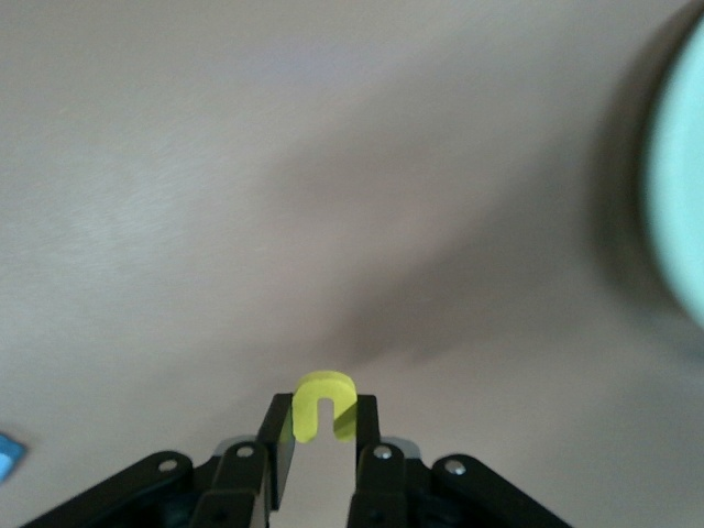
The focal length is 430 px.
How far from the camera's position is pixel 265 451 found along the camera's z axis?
119 millimetres

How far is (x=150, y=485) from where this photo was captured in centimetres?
10.2

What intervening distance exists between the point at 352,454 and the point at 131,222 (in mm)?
157

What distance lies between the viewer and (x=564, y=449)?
22.9 centimetres

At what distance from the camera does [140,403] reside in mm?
207

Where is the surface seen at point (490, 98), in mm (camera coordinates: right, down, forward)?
(60, -75, 188)

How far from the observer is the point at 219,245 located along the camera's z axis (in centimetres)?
19.4

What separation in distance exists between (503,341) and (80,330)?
0.668 feet

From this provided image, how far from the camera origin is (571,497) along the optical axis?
0.775 feet

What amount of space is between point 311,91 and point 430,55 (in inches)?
2.12

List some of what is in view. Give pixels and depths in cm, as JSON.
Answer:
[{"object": "green plate", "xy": [682, 175], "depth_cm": 19.4}]

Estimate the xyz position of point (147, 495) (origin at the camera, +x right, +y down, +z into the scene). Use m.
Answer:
(-0.049, 0.054, 0.099)

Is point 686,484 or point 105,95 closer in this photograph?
point 105,95

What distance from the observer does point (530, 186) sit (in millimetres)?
198

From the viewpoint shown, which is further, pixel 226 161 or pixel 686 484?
pixel 686 484

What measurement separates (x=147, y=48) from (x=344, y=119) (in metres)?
0.09

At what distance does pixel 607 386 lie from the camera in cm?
22.3

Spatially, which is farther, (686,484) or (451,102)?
(686,484)
